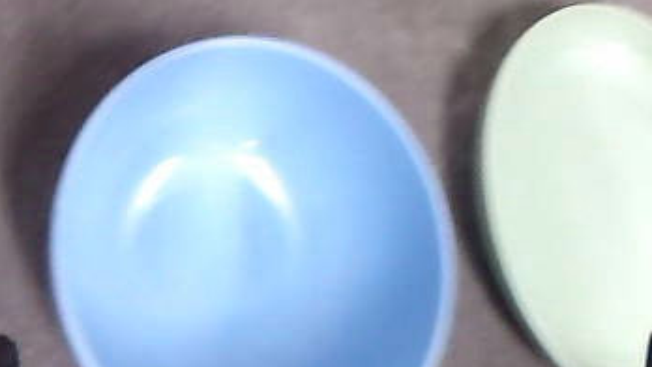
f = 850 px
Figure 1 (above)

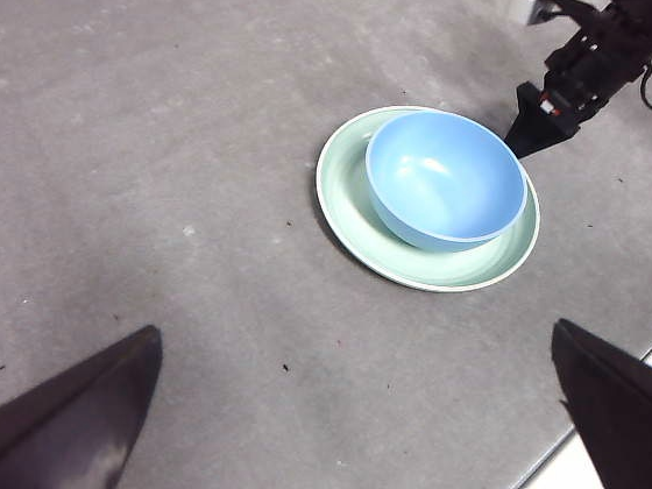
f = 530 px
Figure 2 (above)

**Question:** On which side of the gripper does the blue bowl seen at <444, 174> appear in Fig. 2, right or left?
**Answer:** right

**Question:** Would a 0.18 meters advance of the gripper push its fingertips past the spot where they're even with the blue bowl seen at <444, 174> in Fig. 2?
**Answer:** Nope.

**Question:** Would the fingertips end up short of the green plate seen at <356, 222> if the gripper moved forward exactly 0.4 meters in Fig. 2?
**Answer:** Nope.

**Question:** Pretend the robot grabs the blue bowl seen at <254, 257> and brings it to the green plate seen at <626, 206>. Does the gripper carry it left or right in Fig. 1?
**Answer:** right

